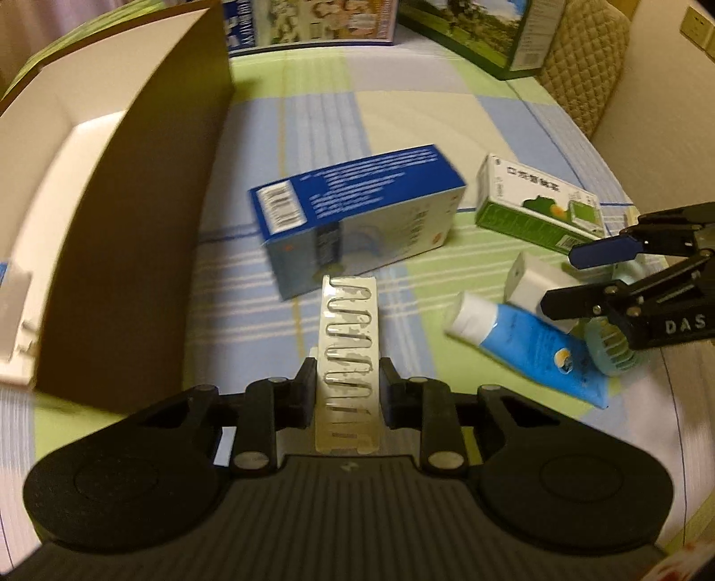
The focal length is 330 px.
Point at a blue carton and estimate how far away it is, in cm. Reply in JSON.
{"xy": [358, 214], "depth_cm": 16.4}
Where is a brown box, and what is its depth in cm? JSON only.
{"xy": [134, 233], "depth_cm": 13.2}
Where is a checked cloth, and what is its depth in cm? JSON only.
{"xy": [402, 112], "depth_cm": 30.5}
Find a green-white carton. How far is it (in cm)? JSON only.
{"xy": [536, 206], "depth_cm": 21.9}
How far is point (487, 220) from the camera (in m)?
0.24
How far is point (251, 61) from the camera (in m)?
0.35
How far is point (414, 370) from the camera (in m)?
0.19
